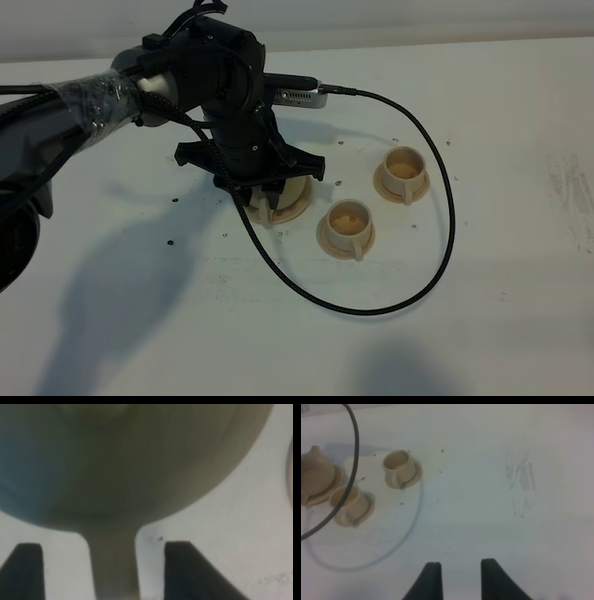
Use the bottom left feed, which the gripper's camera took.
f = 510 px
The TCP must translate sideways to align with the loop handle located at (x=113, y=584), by 3 millimeters right.
